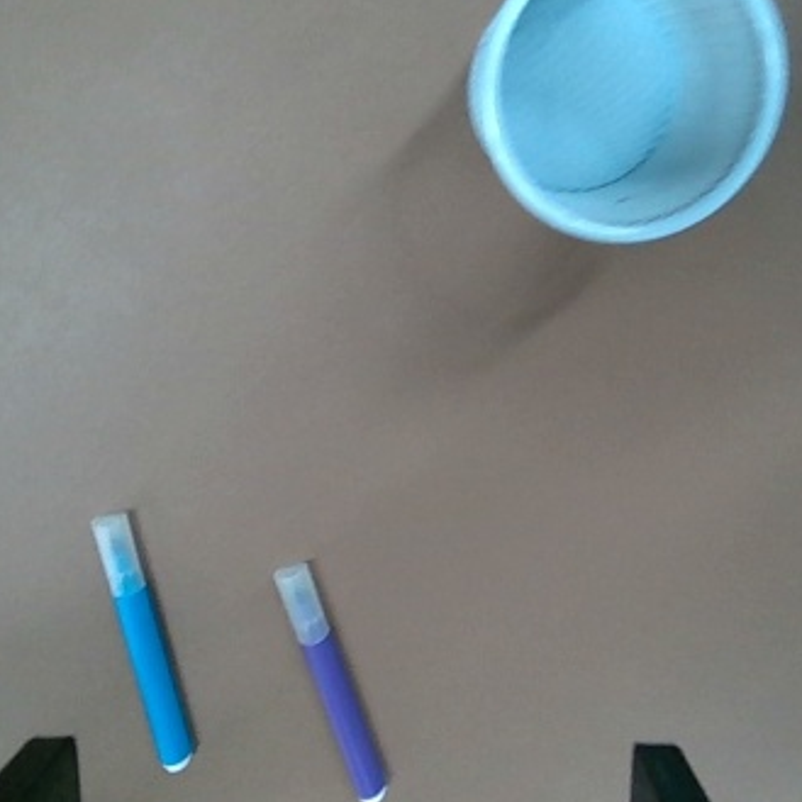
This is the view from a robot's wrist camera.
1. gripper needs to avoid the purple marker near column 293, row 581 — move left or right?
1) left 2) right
2) right
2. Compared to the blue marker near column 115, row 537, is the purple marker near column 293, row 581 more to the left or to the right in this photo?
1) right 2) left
1) right
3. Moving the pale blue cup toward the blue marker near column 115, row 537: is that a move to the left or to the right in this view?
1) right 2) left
2) left
